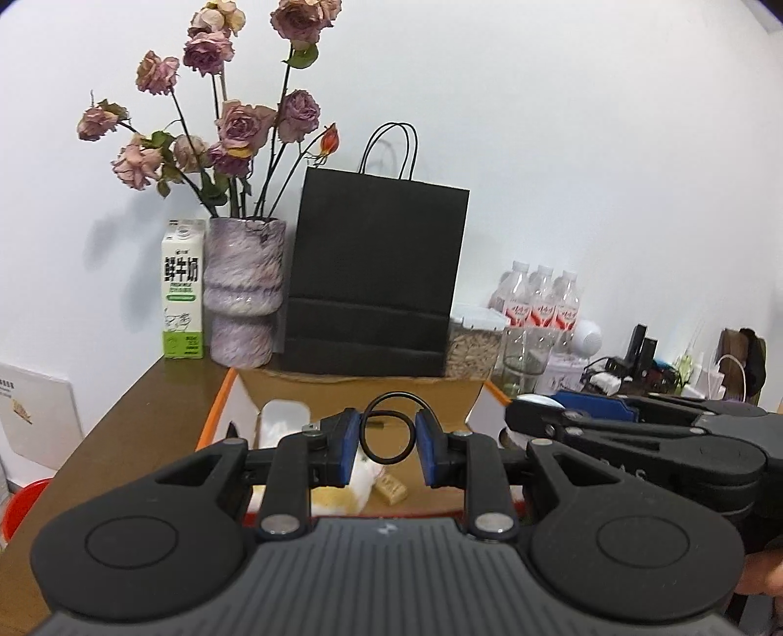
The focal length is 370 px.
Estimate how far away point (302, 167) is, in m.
0.59
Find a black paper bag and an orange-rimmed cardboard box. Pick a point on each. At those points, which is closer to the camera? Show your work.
Black paper bag: at (379, 243), depth ≈ 54.2 cm
Orange-rimmed cardboard box: at (460, 402), depth ≈ 48.6 cm
Depths: 48.6 < 54.2
Closer: orange-rimmed cardboard box
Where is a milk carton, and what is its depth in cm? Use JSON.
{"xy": [183, 241], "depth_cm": 50.8}
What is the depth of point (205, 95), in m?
0.52
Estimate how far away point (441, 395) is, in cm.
47.5
